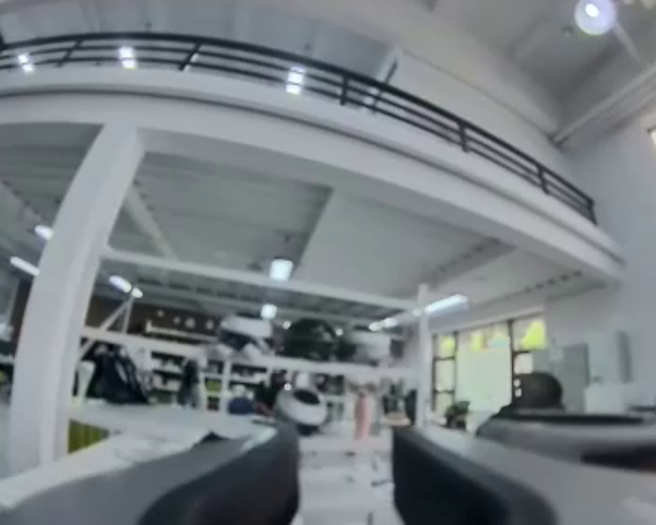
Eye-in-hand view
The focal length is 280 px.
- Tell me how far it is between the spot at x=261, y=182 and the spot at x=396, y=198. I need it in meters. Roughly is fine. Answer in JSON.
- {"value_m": 1.1}
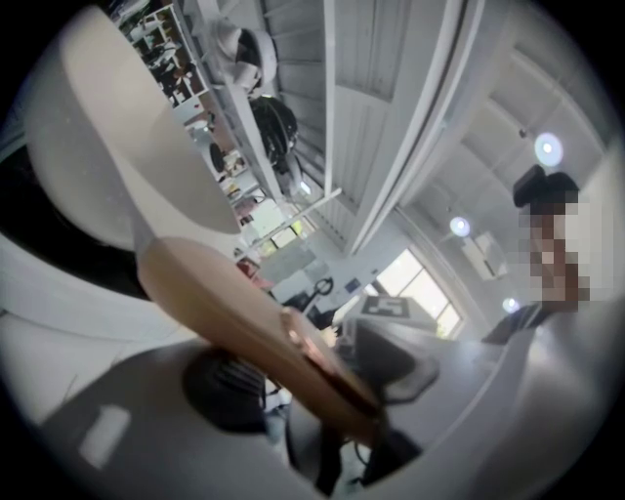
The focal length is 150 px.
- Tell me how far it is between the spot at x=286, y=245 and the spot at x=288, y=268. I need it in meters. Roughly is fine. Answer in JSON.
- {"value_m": 0.7}
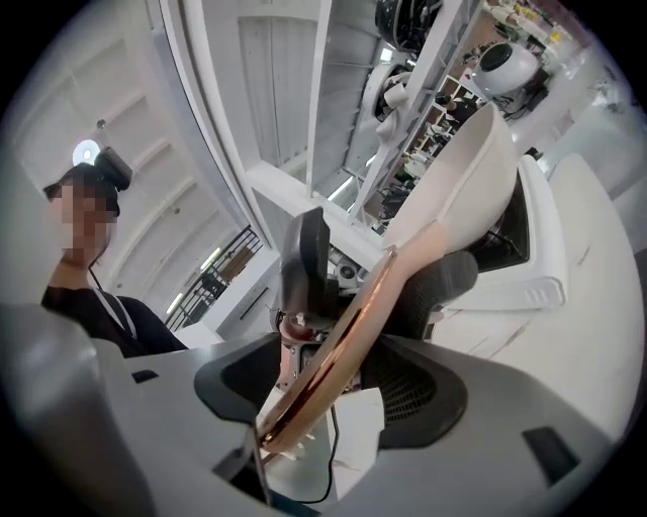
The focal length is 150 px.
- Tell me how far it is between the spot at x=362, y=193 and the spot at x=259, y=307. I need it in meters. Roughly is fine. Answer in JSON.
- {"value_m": 4.0}
